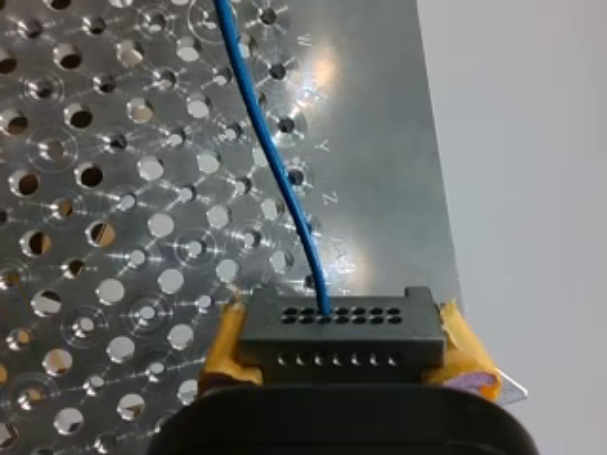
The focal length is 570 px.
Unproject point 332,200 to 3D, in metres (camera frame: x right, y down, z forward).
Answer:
(0.011, -0.011, 0.219)

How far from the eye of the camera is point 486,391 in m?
0.111

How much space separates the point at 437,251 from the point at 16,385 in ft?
0.520

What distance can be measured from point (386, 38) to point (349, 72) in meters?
0.021

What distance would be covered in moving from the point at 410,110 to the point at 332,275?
7.3 centimetres

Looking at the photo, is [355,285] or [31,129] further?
[355,285]

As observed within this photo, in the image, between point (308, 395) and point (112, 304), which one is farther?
point (112, 304)

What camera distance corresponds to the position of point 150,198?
203 millimetres

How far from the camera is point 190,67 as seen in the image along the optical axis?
0.208 m

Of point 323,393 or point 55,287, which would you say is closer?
point 323,393

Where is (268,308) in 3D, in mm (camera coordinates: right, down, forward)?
(-8, 17, 123)

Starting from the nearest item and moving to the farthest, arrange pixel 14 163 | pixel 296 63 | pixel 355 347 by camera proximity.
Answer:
pixel 355 347, pixel 14 163, pixel 296 63

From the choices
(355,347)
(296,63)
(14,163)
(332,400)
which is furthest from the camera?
(296,63)

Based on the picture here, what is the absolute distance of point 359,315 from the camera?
0.118 m

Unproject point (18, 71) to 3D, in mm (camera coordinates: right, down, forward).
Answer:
(-93, -51, 194)

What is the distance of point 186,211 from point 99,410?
0.242ft

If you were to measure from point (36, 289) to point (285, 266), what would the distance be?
0.274 ft

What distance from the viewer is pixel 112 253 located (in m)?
0.199

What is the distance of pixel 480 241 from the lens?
318mm

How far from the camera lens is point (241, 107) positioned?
21.2cm

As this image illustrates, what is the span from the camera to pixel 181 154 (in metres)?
0.206

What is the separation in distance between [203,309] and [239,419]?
0.432ft

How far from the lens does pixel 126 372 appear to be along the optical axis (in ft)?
0.652
